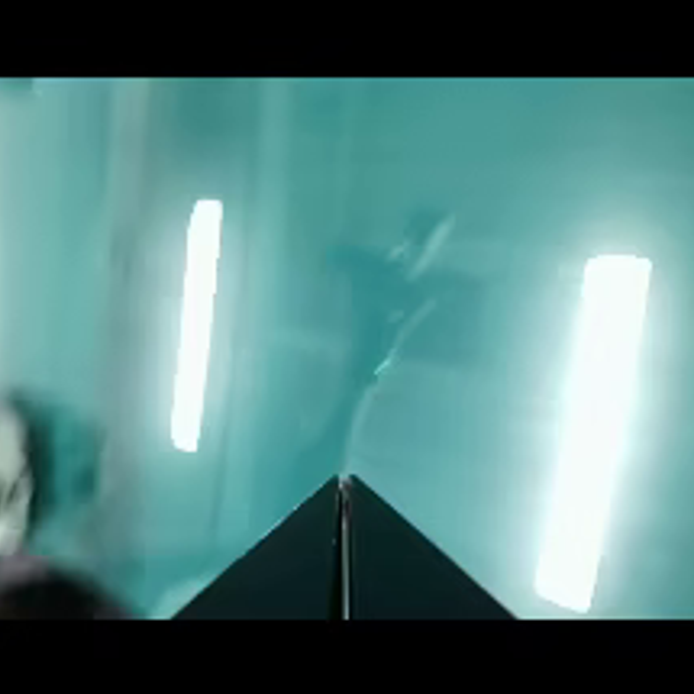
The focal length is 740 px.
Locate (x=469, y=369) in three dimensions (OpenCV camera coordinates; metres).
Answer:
(0.070, 0.013, 0.431)

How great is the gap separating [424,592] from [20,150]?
0.706 meters

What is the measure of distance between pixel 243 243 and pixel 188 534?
235 mm

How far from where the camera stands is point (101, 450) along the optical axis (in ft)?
2.130

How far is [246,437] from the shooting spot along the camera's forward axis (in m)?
0.538

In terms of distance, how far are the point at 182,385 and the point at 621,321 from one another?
0.338 m

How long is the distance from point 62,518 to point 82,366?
152 millimetres

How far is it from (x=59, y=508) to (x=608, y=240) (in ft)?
1.813

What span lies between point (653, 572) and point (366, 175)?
279 millimetres

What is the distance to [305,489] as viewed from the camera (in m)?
0.507

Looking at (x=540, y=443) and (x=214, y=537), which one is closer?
(x=540, y=443)

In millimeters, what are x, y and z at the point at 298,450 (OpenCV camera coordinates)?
(-34, 72, 510)

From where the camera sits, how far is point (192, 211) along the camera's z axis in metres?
0.566

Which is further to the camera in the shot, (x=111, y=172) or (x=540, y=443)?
(x=111, y=172)

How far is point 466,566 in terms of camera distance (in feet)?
1.426

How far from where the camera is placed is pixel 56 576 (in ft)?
2.288

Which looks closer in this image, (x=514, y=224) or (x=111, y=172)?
(x=514, y=224)

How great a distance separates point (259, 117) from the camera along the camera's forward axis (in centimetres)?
52.0

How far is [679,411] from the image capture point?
0.367m

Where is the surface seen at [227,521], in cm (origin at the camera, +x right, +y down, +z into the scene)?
(-9.1, 13.3, 55.3)

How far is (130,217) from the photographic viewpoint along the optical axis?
0.611 m
